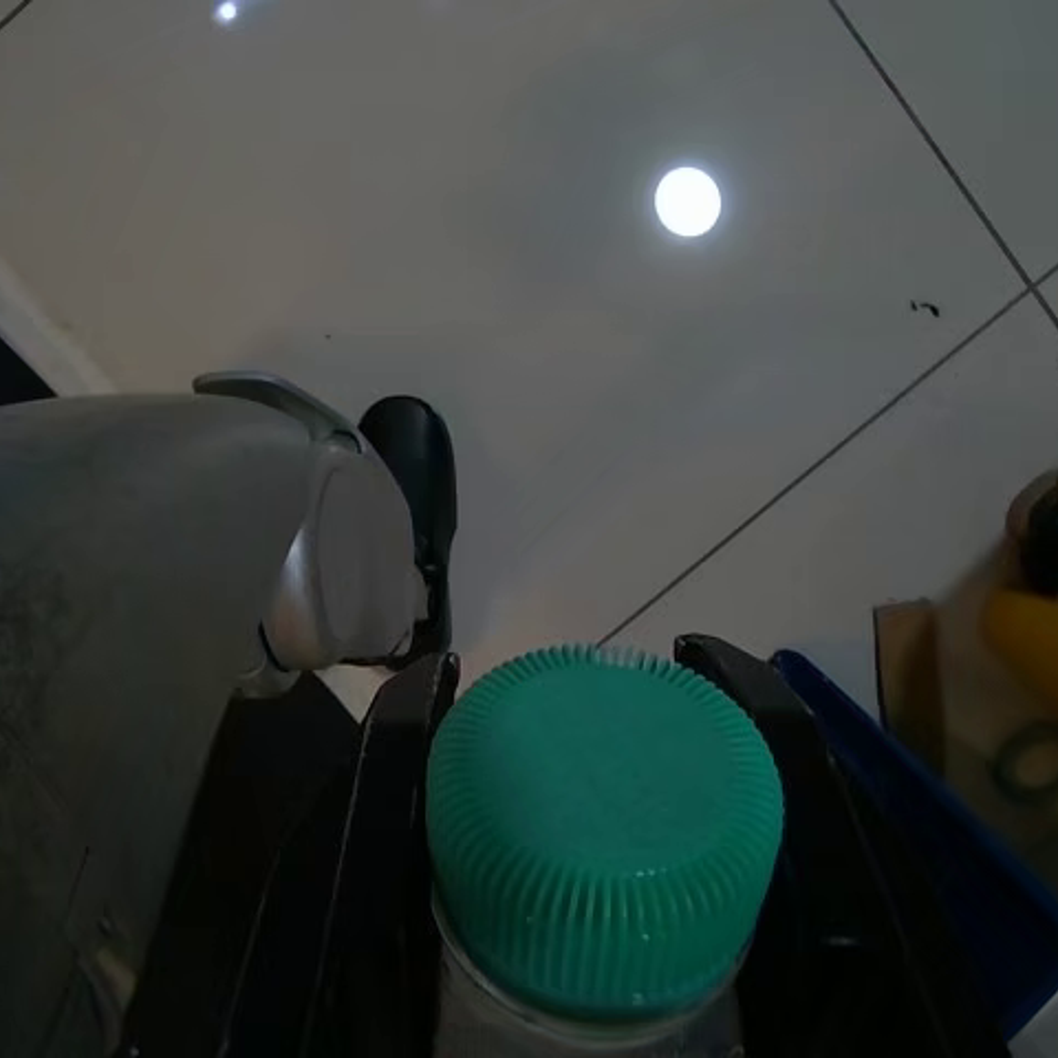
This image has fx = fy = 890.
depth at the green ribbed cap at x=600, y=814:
6.6 cm
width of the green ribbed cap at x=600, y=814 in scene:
2.7 cm
